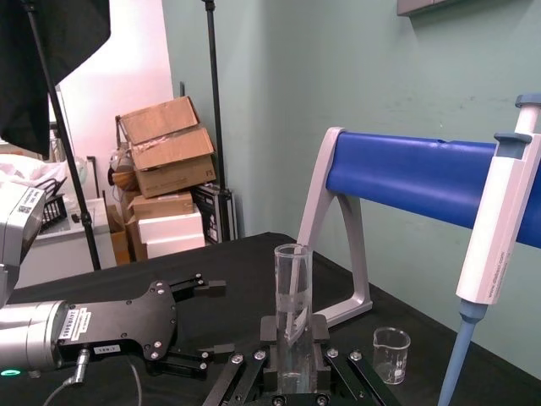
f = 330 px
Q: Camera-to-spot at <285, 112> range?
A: 48.1 in
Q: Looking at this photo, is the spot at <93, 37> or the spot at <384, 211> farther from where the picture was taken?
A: The spot at <93, 37>
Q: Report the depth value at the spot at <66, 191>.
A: 47.8 in
